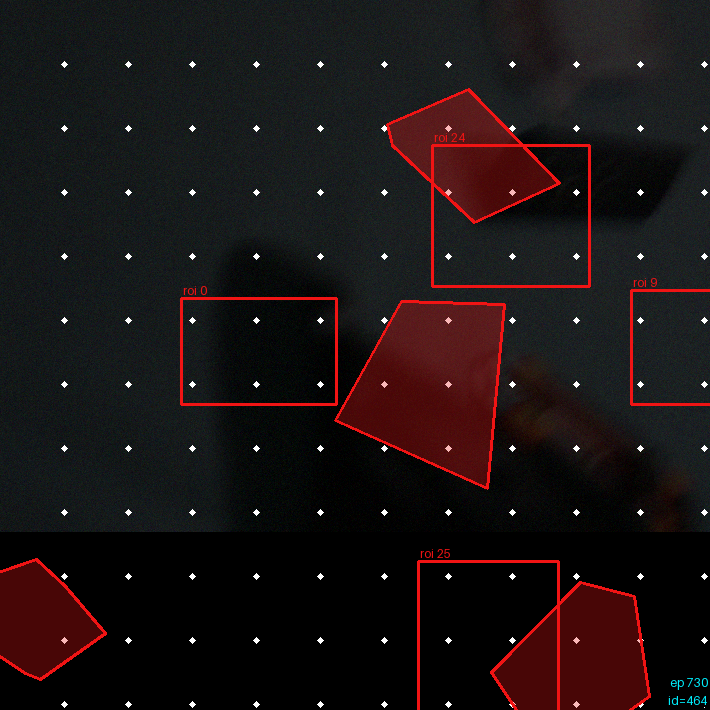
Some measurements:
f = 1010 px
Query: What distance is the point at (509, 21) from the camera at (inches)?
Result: It's 19.5 inches away.
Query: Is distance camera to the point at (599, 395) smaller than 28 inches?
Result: Yes.
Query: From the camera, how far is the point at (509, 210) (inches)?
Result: The point at (509, 210) sits about 18.1 inches away.
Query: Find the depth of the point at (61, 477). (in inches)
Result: About 10.1 inches.
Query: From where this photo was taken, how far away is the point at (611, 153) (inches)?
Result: Around 19.9 inches.
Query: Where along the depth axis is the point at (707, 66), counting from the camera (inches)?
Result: The camera is 26.8 inches from the point at (707, 66).
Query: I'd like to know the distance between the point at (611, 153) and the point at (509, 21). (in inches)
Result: It comes to 2.9 inches.
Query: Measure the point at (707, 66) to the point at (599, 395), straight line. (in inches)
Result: Somewhere around 10.4 inches.
